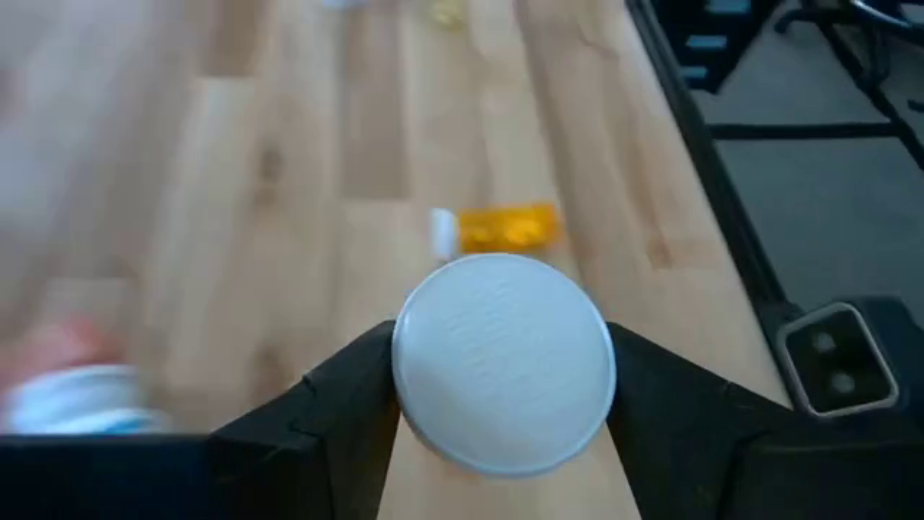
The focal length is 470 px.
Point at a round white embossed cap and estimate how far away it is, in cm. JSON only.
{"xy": [506, 360], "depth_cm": 9.0}
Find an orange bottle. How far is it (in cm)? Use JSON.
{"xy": [511, 230], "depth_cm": 24.9}
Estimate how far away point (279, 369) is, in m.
0.217
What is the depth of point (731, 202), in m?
0.285
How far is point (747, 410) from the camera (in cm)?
6.6
